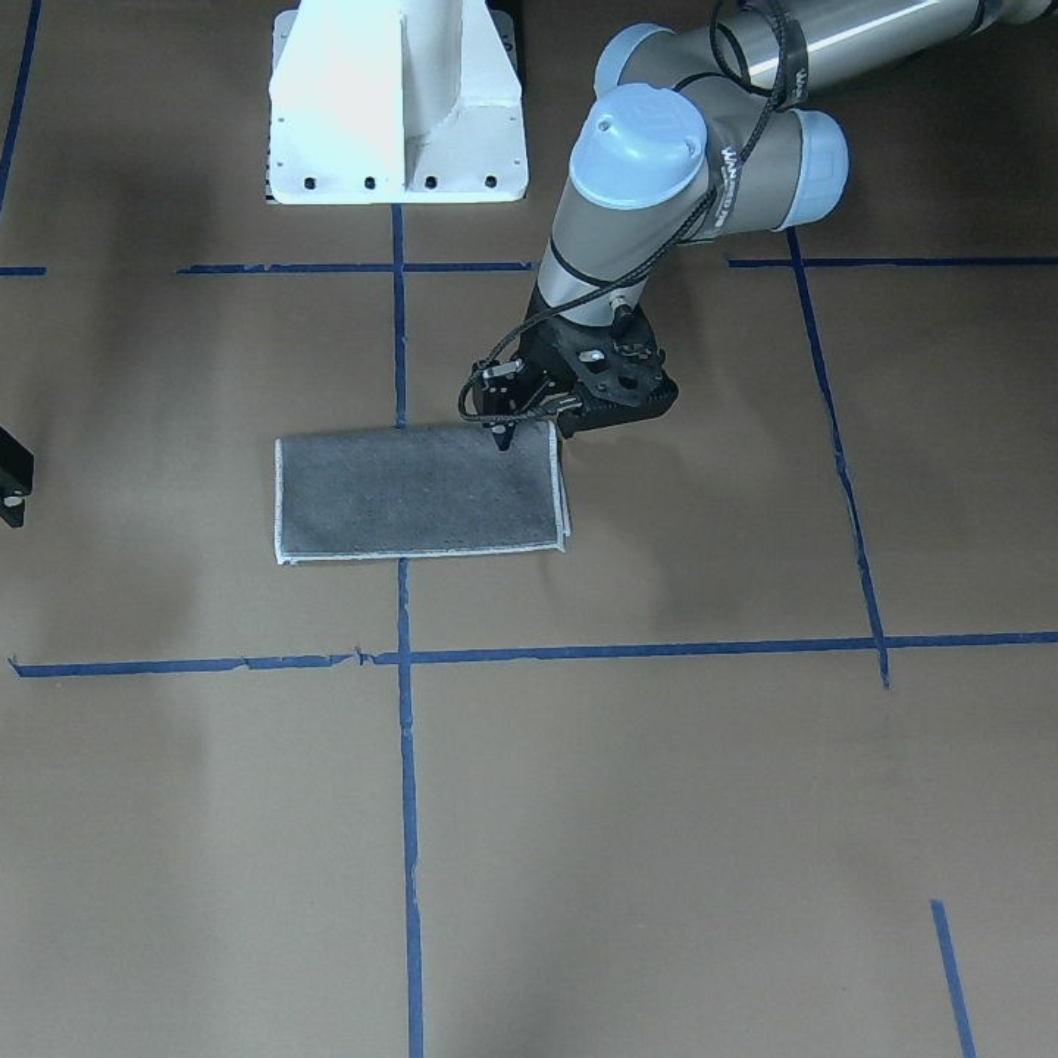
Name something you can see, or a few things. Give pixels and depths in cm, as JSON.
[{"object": "pink towel grey back", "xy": [456, 490], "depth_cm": 89.0}]
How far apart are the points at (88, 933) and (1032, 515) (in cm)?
86.2
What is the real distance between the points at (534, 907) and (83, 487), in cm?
51.6
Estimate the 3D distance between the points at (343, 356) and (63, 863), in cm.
49.4
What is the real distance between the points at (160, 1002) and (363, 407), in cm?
51.0
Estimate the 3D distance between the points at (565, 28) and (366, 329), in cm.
45.9
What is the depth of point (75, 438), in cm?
90.2
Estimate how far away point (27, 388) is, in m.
0.92
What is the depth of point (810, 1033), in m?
0.73
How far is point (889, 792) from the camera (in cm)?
80.8
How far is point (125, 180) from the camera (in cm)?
102.3
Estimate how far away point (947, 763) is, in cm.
81.5
